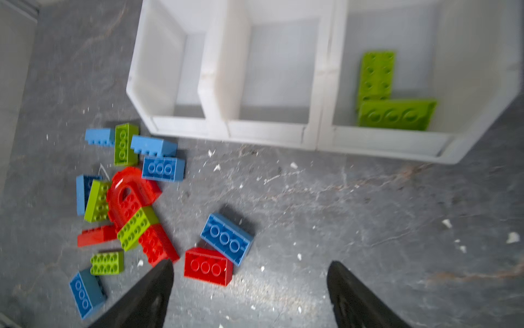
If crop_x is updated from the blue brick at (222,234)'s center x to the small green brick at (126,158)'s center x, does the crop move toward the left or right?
left
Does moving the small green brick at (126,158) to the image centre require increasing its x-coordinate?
yes
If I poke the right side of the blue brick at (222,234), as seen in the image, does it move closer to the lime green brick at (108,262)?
yes
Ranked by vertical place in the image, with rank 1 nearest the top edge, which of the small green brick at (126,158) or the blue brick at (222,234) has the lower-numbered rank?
the small green brick
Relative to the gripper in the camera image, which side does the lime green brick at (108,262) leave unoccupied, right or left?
right
